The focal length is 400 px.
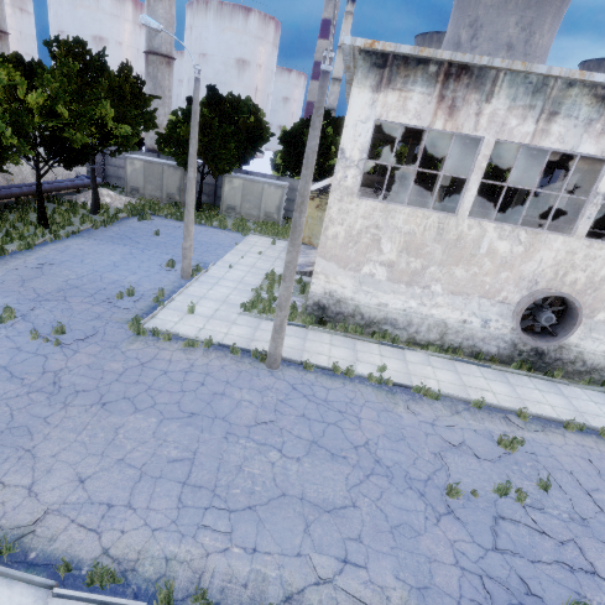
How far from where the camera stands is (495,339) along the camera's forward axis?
55.3ft

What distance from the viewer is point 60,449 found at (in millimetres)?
8248

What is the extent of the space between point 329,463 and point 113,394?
6.15m

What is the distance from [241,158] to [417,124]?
22.5 m

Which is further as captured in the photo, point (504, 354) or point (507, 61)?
point (504, 354)

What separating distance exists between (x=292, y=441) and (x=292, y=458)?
631 millimetres

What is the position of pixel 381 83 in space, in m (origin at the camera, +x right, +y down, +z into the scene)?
(2.56, -7.23, 14.22)

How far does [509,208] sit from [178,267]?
84.1ft

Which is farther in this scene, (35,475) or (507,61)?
(507,61)

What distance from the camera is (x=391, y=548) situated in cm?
774

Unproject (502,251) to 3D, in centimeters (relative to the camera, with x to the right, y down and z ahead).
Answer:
(739, -180, 1567)

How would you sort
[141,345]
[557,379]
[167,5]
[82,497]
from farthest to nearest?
1. [167,5]
2. [557,379]
3. [141,345]
4. [82,497]

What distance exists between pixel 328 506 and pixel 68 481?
5.53m

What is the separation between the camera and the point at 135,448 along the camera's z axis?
875 centimetres

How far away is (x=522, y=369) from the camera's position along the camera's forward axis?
1689 centimetres

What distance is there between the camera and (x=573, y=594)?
302 inches

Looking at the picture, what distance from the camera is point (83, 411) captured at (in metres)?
9.53

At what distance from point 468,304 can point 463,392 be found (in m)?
3.89

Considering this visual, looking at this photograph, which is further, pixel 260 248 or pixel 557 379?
pixel 260 248

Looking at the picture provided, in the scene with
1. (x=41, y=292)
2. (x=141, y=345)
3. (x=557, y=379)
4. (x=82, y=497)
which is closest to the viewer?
(x=82, y=497)

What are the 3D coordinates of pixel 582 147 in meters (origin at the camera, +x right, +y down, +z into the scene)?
(9.09, -4.98, 14.34)

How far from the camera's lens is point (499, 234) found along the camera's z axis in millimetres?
15480

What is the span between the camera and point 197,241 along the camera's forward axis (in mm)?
26262
